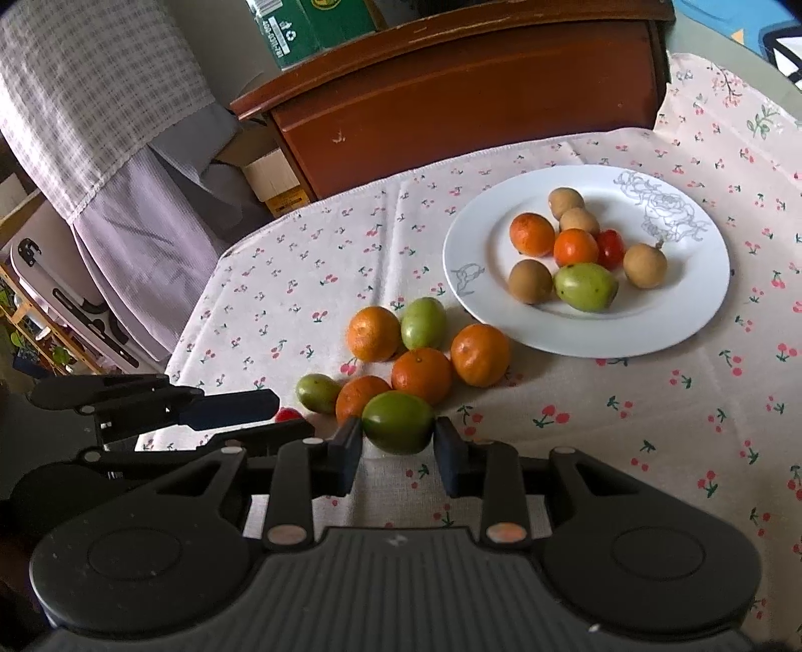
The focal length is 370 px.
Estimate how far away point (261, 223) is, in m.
0.61
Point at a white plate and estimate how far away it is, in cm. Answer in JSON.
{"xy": [636, 204], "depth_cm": 23.5}
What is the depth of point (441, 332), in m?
0.22
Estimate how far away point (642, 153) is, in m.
0.28
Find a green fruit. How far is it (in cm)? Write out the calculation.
Pixel: (396, 420)
Edge pixels: (388, 452), (406, 394)
Size in the image = sqrt((406 - 388)^2 + (452 - 394)^2) = 61 px
Real size: about 2.4 cm
Distance = focal length * real size / size in the image = 370 * 2.4 / 61 = 14.6 cm
